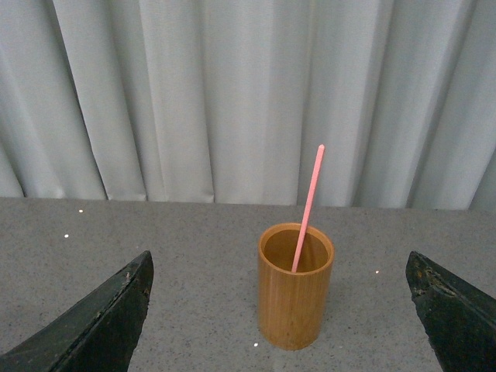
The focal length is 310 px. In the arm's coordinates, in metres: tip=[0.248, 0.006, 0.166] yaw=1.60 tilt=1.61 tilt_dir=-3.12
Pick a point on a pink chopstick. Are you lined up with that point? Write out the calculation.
Pink chopstick: at (321, 150)
Where the gripper would land if lowered vertically: below the picture
Error right in the picture ≈ 0.073 m
Error up in the picture ≈ 0.250 m
Picture right, in the arm's axes = (cos(yaw), sin(yaw)) = (cos(1.60), sin(1.60)) = (-0.029, 1.000)
Picture up, in the arm's axes = (-sin(yaw), cos(yaw)) = (-1.000, -0.029)
Move = error right * picture right + error up * picture up = 0.073 * (-0.029, 1.000) + 0.250 * (-1.000, -0.029) = (-0.252, 0.066) m
Goal = tip + move = (0.248, 0.006) + (-0.252, 0.066) = (-0.004, 0.072) m
Length of the move = sqrt((-0.252)^2 + 0.066^2) = 0.260 m
Lined up (within 0.02 m)? 0.260 >= 0.02, so no
